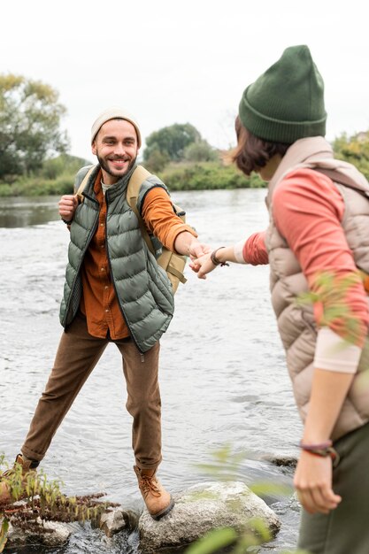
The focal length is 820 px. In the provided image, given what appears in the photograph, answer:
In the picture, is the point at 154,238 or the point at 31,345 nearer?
the point at 154,238

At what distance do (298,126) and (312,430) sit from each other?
88cm

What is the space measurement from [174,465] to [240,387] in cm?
214

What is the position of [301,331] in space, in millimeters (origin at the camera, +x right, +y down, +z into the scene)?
(313, 146, 2189)

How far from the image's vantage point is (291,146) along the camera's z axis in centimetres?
237

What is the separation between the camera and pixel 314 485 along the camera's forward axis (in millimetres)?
2014

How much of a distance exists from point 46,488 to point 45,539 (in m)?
0.56

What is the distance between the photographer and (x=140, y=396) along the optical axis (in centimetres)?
448

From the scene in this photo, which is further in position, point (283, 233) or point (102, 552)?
point (102, 552)

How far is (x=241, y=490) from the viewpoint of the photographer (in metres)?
4.50

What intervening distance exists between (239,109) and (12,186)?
2482 inches

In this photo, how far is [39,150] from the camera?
70.8 metres

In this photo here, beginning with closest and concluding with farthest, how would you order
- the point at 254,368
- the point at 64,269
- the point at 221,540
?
the point at 221,540
the point at 254,368
the point at 64,269

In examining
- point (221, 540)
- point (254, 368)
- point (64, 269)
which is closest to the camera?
point (221, 540)

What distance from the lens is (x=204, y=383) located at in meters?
8.34

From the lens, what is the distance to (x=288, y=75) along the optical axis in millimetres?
2387

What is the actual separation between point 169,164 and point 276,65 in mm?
63799

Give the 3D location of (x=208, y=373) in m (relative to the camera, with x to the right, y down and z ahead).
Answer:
(0.25, 1.03, 8.73)

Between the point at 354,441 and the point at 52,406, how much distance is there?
2897 mm

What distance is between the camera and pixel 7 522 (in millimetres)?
4293

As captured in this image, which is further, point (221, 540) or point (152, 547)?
point (152, 547)

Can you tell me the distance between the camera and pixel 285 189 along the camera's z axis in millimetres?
2109

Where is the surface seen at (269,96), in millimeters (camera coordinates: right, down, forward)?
(248, -526, 2389)
